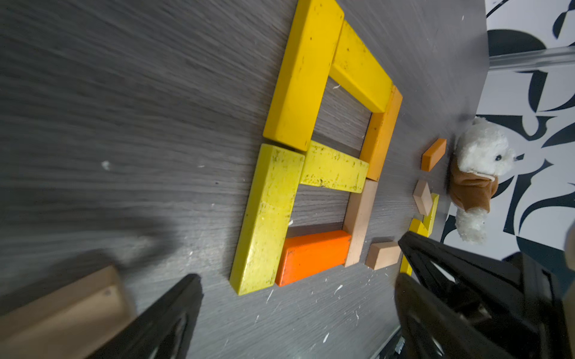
Q: How wide must the gripper open to fit around the scuffed lime-yellow plank at [280, 163]?
A: about 3.1 centimeters
Q: what is distance between the plain tan block at [360, 203] and the orange plank at [312, 253]
A: about 7.2 centimeters
Q: hey which is further back, the plain tan block at [360, 203] or the orange plank at [312, 253]
A: the plain tan block
Q: Could you tell me how long the scuffed lime-yellow plank at [280, 163] is in the real world?
A: about 8.9 centimeters
